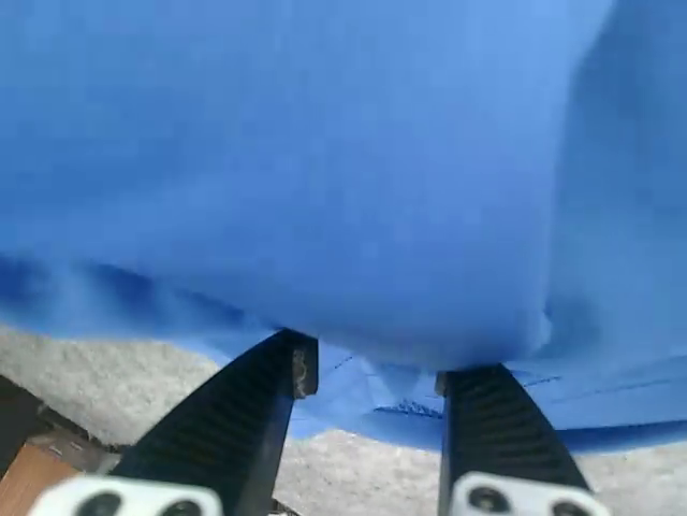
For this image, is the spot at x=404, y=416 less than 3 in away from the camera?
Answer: No.
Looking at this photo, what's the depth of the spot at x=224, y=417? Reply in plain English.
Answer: The depth of the spot at x=224, y=417 is 3.7 in.
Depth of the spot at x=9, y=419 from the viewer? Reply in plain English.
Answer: The spot at x=9, y=419 is at a depth of 8.1 in.
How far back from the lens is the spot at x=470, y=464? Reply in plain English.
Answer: The distance between the lens and the spot at x=470, y=464 is 3.3 in.
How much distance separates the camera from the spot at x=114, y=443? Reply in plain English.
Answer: The range from the camera to the spot at x=114, y=443 is 9.3 in.
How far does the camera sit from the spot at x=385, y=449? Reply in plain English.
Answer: Looking through the camera, the spot at x=385, y=449 is about 8.1 in away.
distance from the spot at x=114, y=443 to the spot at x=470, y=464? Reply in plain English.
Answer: The spot at x=470, y=464 lies at a distance from the spot at x=114, y=443 of about 8.3 in.
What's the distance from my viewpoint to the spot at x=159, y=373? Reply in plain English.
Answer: Seen from the camera, the spot at x=159, y=373 lies at a depth of 7.4 in.
